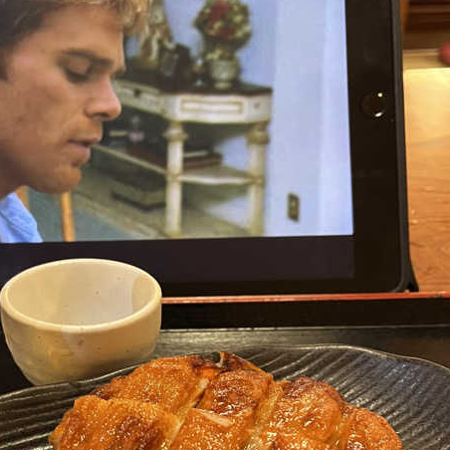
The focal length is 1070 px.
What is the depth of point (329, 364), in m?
0.419
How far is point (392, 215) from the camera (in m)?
0.478
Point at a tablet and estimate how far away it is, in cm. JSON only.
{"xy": [153, 81], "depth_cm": 49.8}
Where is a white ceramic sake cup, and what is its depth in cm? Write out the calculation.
Pixel: (80, 319)
Edges: (3, 328), (160, 308)
Span in the image = √((160 - 3)² + (328 - 308)²) = 158 px
Actual span ≈ 6.2 cm
Distance from the camera = focal length × actual span / span in the image = 1070 × 6.2 / 158 = 42.0 cm
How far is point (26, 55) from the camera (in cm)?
49.2
